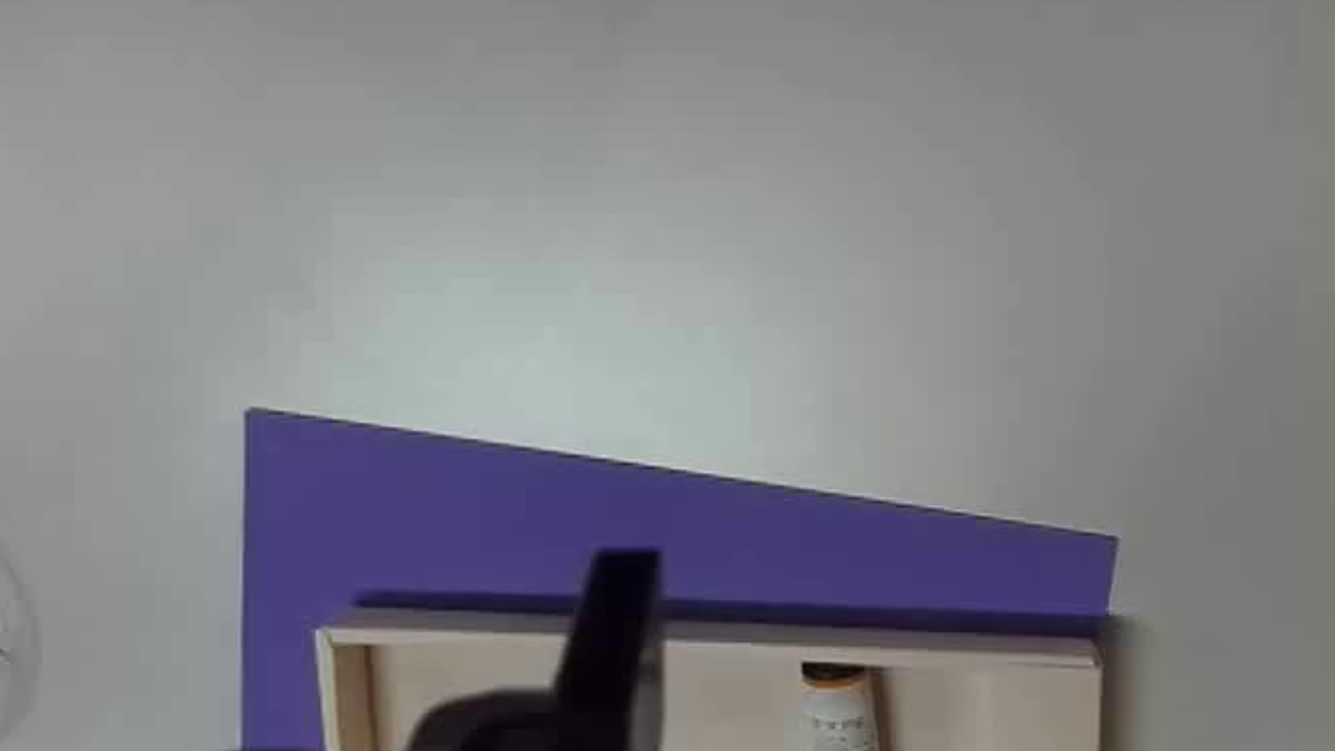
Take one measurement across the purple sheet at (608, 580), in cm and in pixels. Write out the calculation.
Actual size ≈ 33.1 cm
Edges: (242, 580), (1110, 580)
Apparent size = 1110 − 242 = 868 px
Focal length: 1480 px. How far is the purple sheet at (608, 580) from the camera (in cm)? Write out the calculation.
Depth = focal length × actual size / apparent size = 1480 × 33.1 / 868 = 56.4 cm
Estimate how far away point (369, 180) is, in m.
0.531
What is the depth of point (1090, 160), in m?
0.488
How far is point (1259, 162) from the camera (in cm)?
48.0
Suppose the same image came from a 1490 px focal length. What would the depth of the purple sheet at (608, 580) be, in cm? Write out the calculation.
Depth = focal length × actual size / apparent size = 1490 × 33.1 / 868 = 56.8 cm
